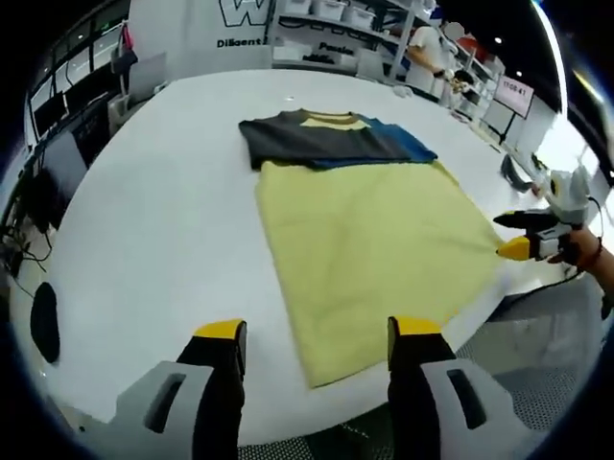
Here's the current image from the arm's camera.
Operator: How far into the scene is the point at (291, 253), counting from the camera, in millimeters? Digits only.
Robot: 178
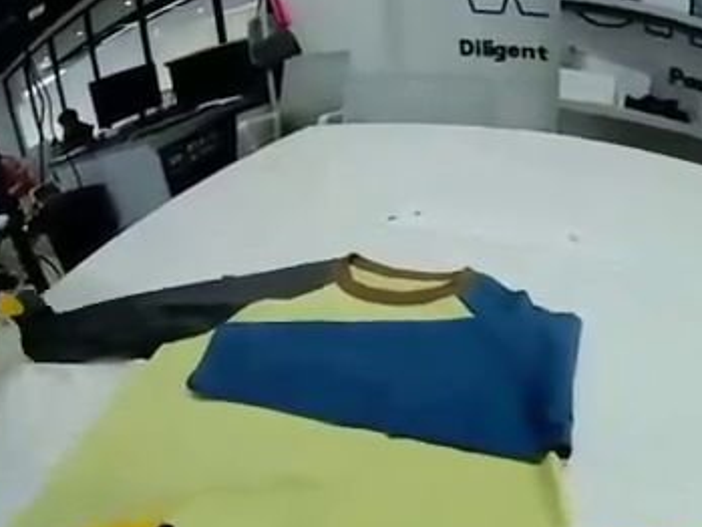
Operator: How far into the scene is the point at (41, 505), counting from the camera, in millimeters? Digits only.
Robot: 224
